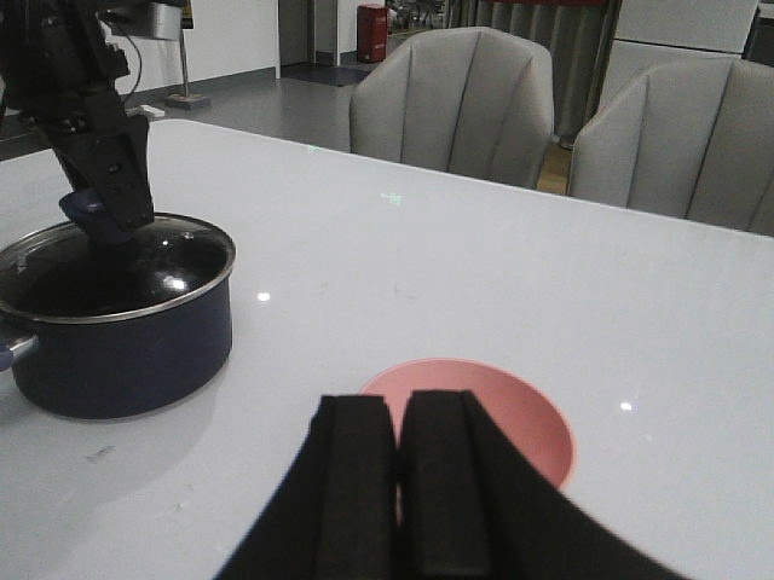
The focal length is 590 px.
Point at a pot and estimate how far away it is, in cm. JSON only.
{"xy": [116, 331], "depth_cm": 38.4}
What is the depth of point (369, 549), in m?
0.072
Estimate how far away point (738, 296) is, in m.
0.642
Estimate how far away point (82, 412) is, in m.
0.417
